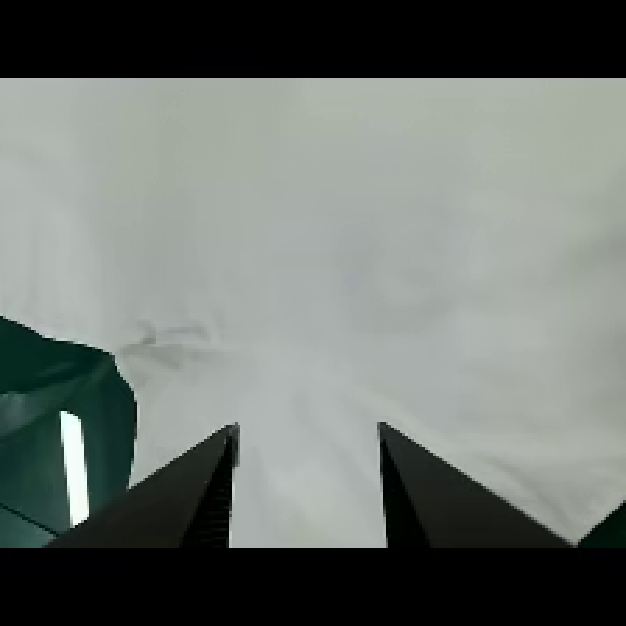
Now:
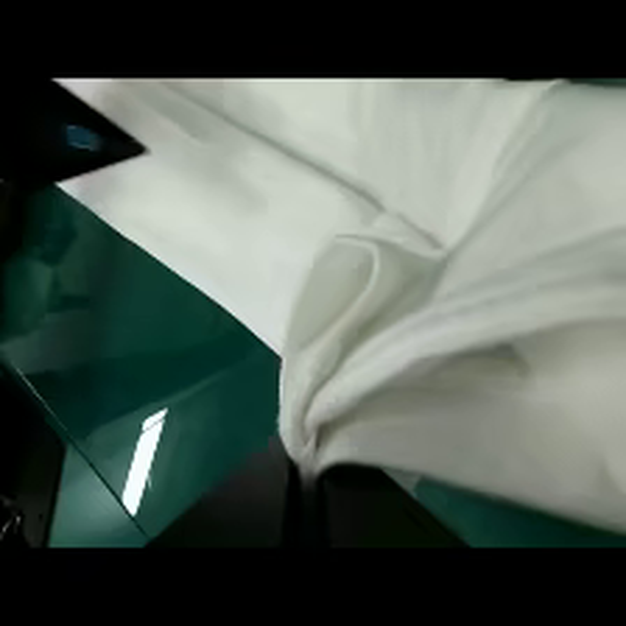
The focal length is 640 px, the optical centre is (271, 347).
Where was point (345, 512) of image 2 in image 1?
on the gripper
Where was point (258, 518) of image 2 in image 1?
on the gripper
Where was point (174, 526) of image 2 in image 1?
on the gripper
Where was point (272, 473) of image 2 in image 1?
on the gripper
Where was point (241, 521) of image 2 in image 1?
on the gripper
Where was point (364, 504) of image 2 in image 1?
on the gripper
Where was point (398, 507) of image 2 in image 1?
on the gripper
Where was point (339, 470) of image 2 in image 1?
on the gripper
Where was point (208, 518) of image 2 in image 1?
on the gripper
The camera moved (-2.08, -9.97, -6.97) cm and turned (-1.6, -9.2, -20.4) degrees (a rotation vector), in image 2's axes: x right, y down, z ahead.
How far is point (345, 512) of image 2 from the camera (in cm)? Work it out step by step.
In image 1: it moves with the camera, so can't triangulate
Estimated depth ≈ 11.5 cm
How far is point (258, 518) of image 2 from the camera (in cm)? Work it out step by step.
In image 1: it moves with the camera, so can't triangulate
Estimated depth ≈ 11.3 cm
